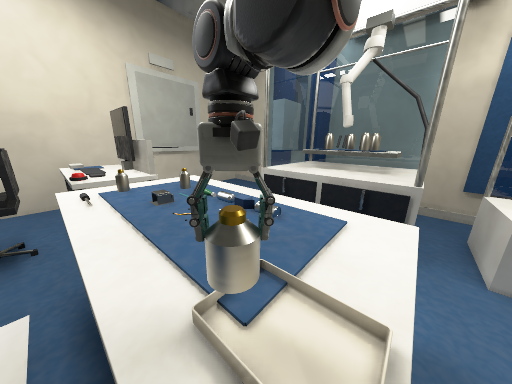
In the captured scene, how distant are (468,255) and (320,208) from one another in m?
2.09

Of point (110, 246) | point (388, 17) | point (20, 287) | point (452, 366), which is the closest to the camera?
point (110, 246)

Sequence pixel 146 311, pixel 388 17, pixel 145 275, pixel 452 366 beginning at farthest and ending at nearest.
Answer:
pixel 388 17 > pixel 452 366 > pixel 145 275 > pixel 146 311

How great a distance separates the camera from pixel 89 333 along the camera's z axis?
1.05 metres

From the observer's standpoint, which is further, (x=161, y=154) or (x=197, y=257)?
(x=161, y=154)

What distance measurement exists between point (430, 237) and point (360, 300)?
2.61 metres

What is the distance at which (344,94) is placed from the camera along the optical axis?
230.3cm

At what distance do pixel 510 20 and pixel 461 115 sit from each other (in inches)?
39.55

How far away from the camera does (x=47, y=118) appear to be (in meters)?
2.65

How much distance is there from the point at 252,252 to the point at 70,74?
13.522 feet

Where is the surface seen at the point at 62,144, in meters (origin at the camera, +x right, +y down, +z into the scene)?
(-2.940, -0.722, 2.809)

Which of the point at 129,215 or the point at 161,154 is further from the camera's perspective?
the point at 161,154

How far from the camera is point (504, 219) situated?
1.43m

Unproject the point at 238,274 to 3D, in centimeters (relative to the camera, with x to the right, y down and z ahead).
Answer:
(-2.5, 11.9, 26.6)

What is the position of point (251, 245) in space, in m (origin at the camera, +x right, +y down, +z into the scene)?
(-0.006, 0.077, 0.266)

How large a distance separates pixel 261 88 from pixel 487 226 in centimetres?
440.4

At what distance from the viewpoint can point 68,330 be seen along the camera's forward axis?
3.494 ft

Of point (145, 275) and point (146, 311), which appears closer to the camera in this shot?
point (146, 311)

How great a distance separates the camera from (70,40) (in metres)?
2.68

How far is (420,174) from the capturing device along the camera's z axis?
60.18 inches

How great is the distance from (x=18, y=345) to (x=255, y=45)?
1.77 m

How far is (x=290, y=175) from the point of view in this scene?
7.656 feet

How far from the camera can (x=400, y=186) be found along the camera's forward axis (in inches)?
63.80
